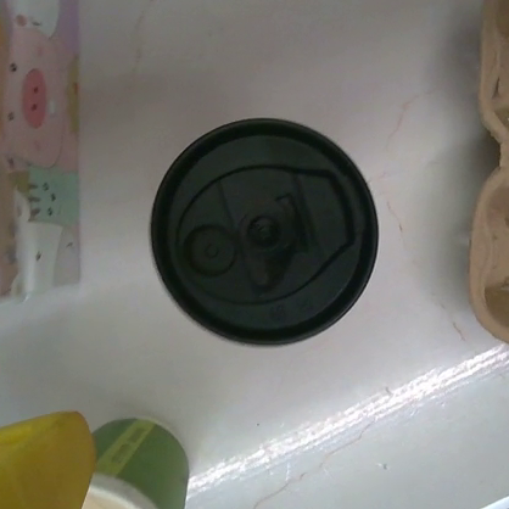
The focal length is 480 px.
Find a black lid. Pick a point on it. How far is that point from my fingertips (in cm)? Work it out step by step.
Where the fingertips would meet: pixel (331, 435), depth ≈ 9.4 cm
Black lid: pixel (264, 227), depth ≈ 17.3 cm
Forward = object depth - fingertip depth = 17.3 - 9.4 = 7.9 cm
Right of the fingertips ≈ -2.3 cm
Down from the fingertips ≈ -4.6 cm
Total distance = √(forward² + right² + down²) = √(7.9² + (-2.3)² + (-4.6)²) = 9.4 cm
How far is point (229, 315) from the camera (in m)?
0.174
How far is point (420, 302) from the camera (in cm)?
30.6
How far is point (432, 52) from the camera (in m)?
0.301
